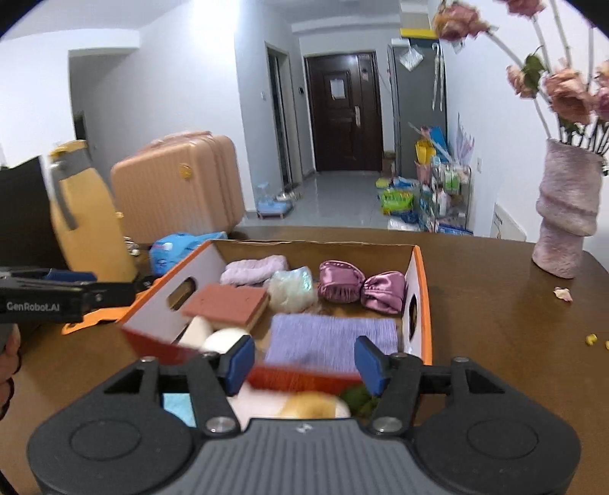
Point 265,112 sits 2.9 meters from the camera.
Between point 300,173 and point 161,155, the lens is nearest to point 161,155.
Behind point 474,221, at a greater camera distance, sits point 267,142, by 1.4 meters.
